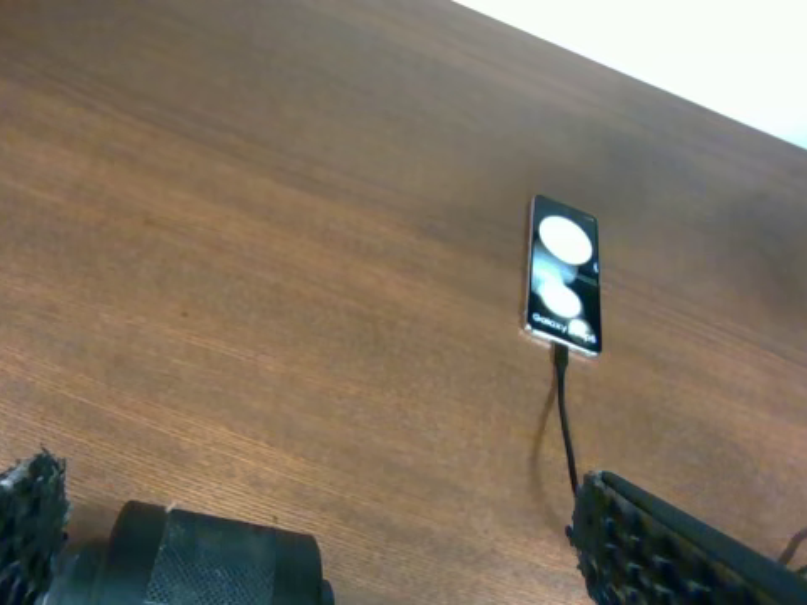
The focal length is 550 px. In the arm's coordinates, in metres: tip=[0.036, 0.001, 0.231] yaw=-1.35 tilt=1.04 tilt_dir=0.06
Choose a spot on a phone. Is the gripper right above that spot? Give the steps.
Phone: at (562, 311)
Going straight down, the gripper lands at: (209, 595)
Offset right in the image ≈ 0.272 m
Offset up in the image ≈ 0.224 m
Image right, in the arm's axes = (cos(yaw), sin(yaw)) = (cos(-1.35), sin(-1.35)) = (0.219, -0.976)
Image up, in the arm's axes = (-sin(yaw), cos(yaw)) = (0.976, 0.219)
Move = offset right × image right + offset up × image up = 0.272 × (0.219, -0.976) + 0.224 × (0.976, 0.219) = (0.278, -0.216) m
Target = tip + move = (0.036, 0.001) + (0.278, -0.216) = (0.314, -0.215) m
Distance to move = √(0.278² + (-0.216)²) = 0.352 m
Lined up (within 0.02 m)? 0.352 ≥ 0.02, so no
